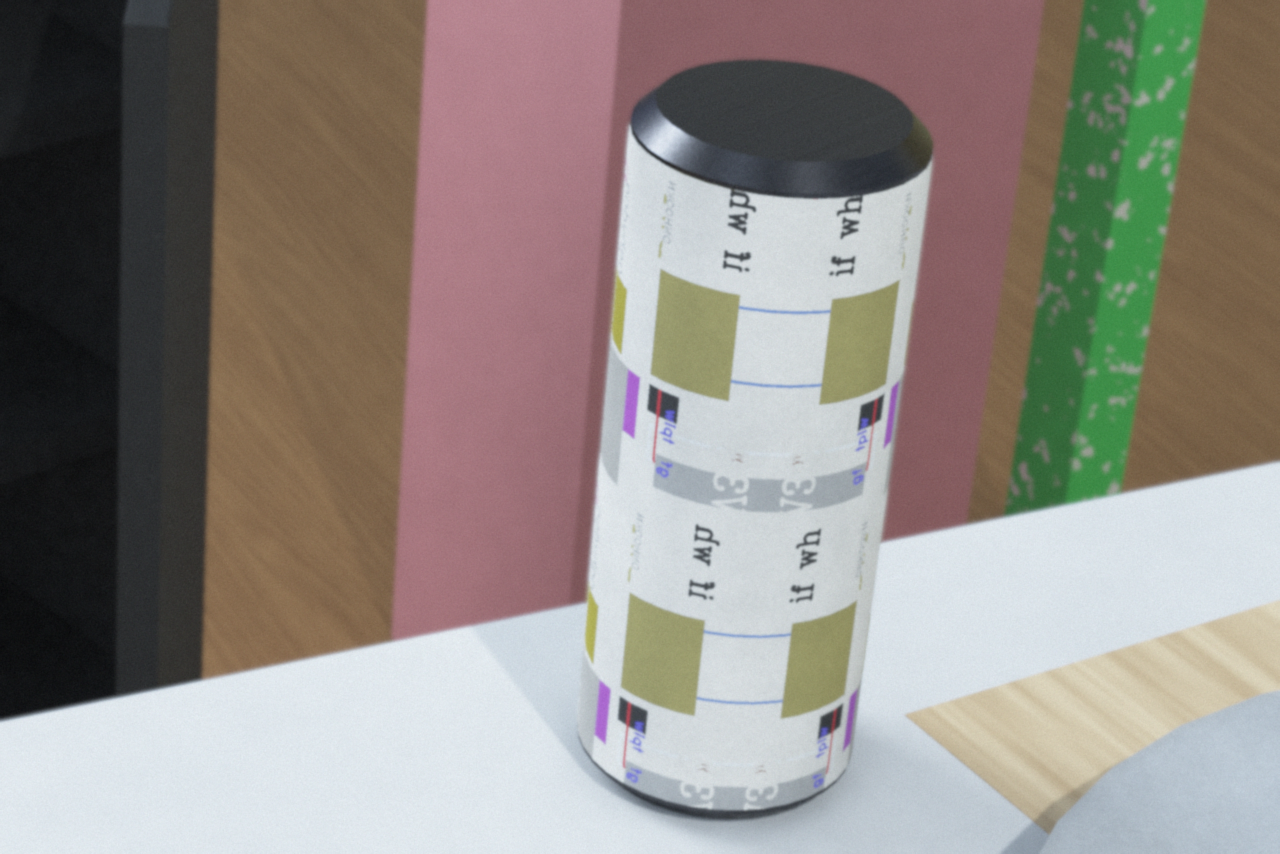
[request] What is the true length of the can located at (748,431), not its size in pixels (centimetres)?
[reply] Around 14.0cm.
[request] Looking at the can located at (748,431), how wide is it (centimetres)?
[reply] Around 5.2cm.
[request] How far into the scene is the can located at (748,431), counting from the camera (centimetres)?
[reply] Around 57.9cm.
